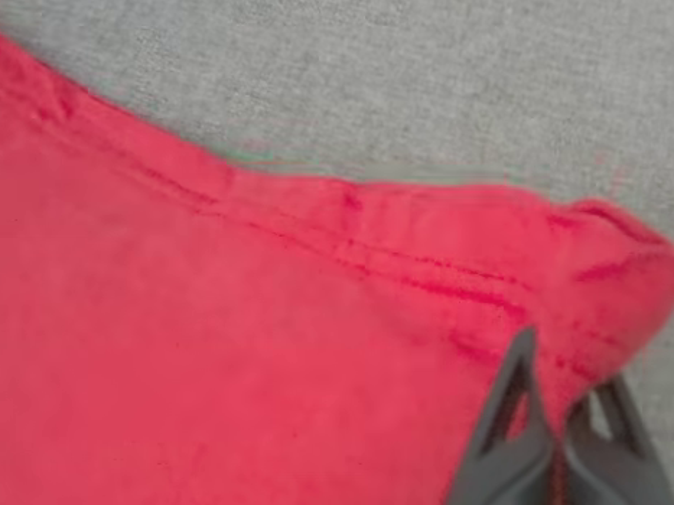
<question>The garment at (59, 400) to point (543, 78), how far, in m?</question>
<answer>Approximately 0.164 meters.</answer>
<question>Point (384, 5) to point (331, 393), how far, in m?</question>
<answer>Approximately 0.125 meters.</answer>
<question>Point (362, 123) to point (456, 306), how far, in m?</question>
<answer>Approximately 0.064 meters.</answer>
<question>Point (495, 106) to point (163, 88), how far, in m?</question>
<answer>Approximately 0.100 meters.</answer>
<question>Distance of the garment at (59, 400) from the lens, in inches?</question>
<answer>Approximately 8.4 inches.</answer>
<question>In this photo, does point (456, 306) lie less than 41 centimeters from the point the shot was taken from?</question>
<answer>Yep.</answer>
